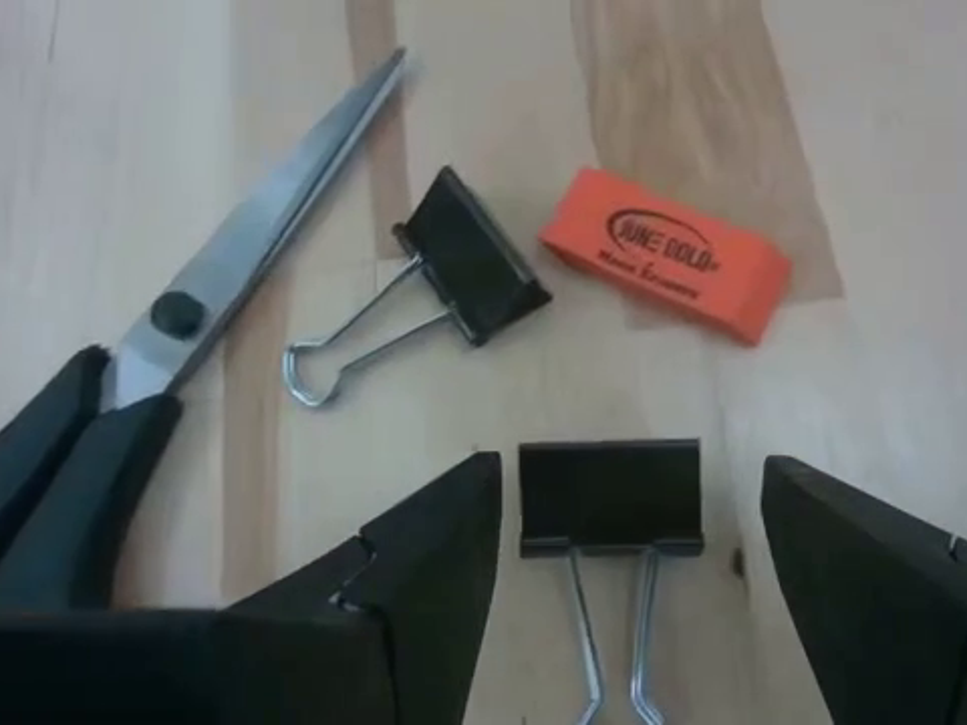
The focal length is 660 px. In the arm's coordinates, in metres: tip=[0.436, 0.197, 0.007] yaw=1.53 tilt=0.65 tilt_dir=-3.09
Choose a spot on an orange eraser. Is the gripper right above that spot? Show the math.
Orange eraser: at (661, 226)
Spot straight below the gripper: (634, 483)
Offset right in the picture ~ 0.007 m
Offset up in the picture ~ 0.053 m
Picture right, in the arm's axes = (cos(yaw), sin(yaw)) = (cos(1.53), sin(1.53)) = (0.041, 0.999)
Picture up, in the arm's axes = (-sin(yaw), cos(yaw)) = (-0.999, 0.041)
Move = offset right * picture right + offset up * picture up = 0.007 * (0.041, 0.999) + 0.053 * (-0.999, 0.041) = (-0.053, 0.009) m
Target = tip + move = (0.436, 0.197) + (-0.053, 0.009) = (0.383, 0.206) m
Distance to move = sqrt((-0.053)**2 + 0.009**2) = 0.054 m
Lined up (within 0.02 m)? 0.054 >= 0.02, so no
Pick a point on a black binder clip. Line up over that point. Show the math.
Black binder clip: at (611, 496)
Spot straight below the gripper: (634, 483)
Offset right in the picture ~ -0.004 m
Offset up in the picture ~ -0.002 m
Picture right, in the arm's axes = (cos(yaw), sin(yaw)) = (cos(1.53), sin(1.53)) = (0.041, 0.999)
Picture up, in the arm's axes = (-sin(yaw), cos(yaw)) = (-0.999, 0.041)
Move = offset right * picture right + offset up * picture up = -0.004 * (0.041, 0.999) + (-0.002) * (-0.999, 0.041) = (0.002, -0.004) m
Target = tip + move = (0.436, 0.197) + (0.002, -0.004) = (0.438, 0.193) m
Distance to move = sqrt(0.002**2 + (-0.004)**2) = 0.004 m
Lined up before the move (within 0.02 m)? 0.004 < 0.02, so yes
